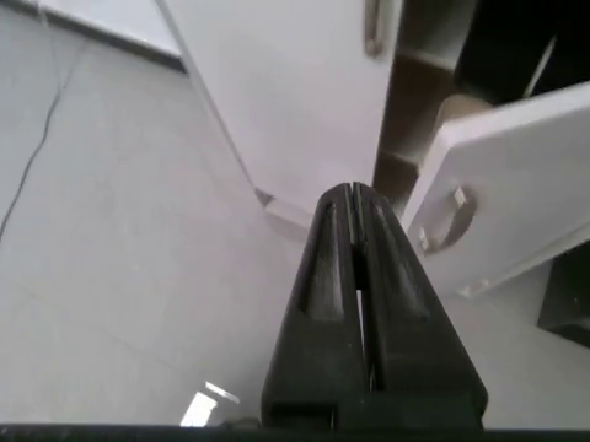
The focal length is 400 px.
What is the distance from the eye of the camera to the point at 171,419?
888mm

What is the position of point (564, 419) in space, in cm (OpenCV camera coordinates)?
(54.0, 39.9, 76.6)

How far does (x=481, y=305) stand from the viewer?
2.892ft

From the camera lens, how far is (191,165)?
1091mm

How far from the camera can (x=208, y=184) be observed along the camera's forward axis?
1.069 m

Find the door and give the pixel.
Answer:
[572,135]

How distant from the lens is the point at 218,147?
107.5 centimetres

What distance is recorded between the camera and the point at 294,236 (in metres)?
0.972

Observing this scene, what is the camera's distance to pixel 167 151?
1.112 meters

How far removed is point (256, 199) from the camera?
102.5 cm
